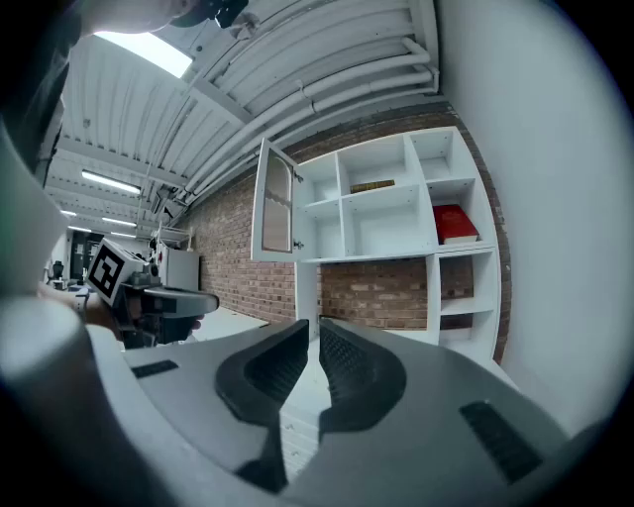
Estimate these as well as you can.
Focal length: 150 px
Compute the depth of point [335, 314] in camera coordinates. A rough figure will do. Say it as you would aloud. one hundred centimetres
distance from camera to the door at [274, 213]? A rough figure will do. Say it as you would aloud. seventy-one centimetres
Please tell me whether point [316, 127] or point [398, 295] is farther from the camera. point [316, 127]
